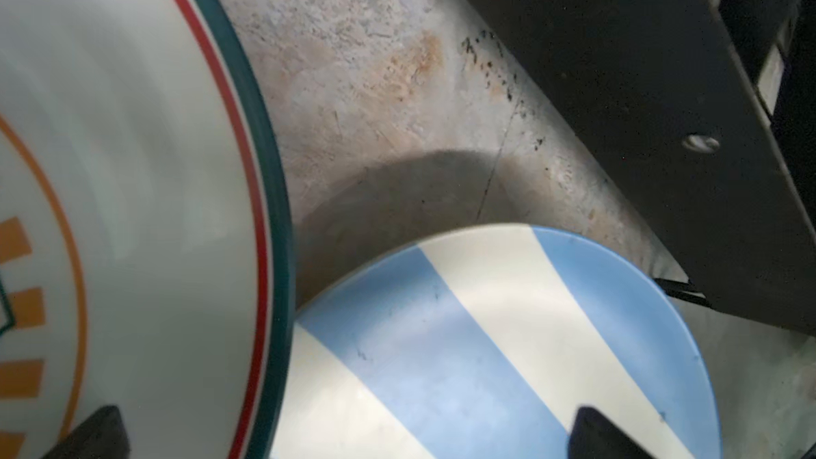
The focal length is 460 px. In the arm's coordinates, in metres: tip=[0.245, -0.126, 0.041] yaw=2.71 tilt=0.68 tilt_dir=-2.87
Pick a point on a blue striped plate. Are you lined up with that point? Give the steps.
Blue striped plate: pixel (454, 350)
Going straight down, the gripper lands at: (278, 364)
Offset right in the image ≈ 0.064 m
Offset up in the image ≈ -0.011 m (measured parallel to the ground, though from here the point appears above the landing spot)
Image right, in the arm's axes = (cos(yaw), sin(yaw)) = (cos(2.71), sin(2.71)) = (-0.908, 0.418)
Image up, in the arm's axes = (-sin(yaw), cos(yaw)) = (-0.418, -0.908)
Move = offset right × image right + offset up × image up = 0.064 × (-0.908, 0.418) + (-0.011) × (-0.418, -0.908) = (-0.054, 0.037) m
Goal = tip + move = (0.245, -0.126) + (-0.054, 0.037) = (0.191, -0.089) m
Length of the move = √((-0.054)² + 0.037²) = 0.065 m
Lined up (within 0.02 m)? 0.065 ≥ 0.02, so no
